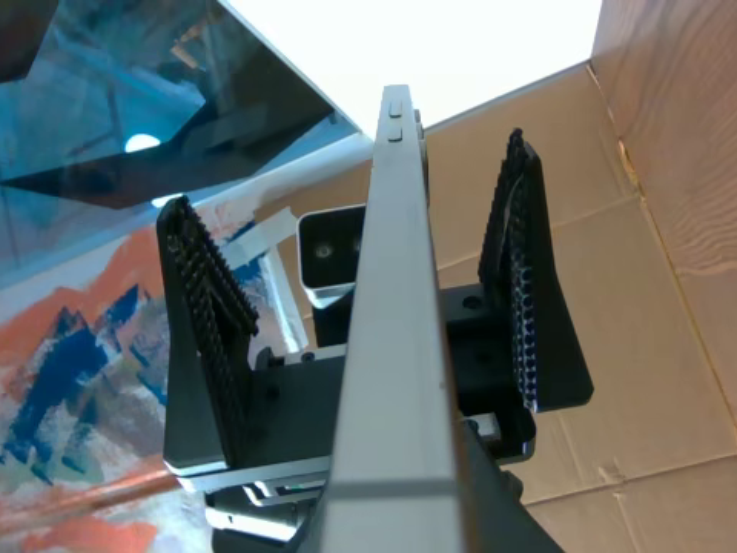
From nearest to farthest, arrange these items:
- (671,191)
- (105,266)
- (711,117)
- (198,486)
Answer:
(198,486), (711,117), (671,191), (105,266)

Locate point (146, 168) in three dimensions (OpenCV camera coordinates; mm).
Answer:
(-338, -166, 781)

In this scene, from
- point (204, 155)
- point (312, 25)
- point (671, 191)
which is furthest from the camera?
point (204, 155)

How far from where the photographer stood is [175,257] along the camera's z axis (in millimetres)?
138

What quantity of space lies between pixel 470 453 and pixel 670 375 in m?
0.72

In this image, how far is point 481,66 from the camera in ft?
2.18

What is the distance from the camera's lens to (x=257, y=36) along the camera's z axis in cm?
54.4

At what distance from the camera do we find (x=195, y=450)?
0.14m

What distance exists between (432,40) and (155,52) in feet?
1.02

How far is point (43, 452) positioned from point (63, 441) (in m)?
0.06

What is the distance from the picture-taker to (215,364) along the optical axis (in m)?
0.15

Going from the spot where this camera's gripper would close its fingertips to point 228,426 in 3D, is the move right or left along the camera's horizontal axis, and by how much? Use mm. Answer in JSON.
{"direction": "left", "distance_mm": 46}

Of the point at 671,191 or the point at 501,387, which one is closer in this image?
the point at 501,387

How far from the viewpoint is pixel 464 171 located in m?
0.76

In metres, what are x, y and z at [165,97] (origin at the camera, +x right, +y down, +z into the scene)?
(-0.250, -0.221, 0.628)

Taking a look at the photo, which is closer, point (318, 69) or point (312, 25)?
point (312, 25)

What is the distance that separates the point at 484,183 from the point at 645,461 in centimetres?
45.7

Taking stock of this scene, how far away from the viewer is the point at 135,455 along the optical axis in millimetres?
966

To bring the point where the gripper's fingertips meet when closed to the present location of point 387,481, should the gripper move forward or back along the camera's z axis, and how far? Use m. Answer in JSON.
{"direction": "back", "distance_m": 0.036}

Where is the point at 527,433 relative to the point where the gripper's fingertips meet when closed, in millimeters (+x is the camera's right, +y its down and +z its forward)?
(46, 16, 62)

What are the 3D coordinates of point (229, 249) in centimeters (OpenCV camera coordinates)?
(-24.7, -4.8, 91.0)

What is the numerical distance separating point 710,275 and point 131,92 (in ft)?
2.32

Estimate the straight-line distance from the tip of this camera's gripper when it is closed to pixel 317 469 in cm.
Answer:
6.2

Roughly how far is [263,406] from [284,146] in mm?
729

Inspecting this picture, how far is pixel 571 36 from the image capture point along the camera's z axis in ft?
2.10

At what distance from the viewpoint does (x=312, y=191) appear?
85.6 centimetres

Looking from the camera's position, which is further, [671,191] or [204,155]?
[204,155]
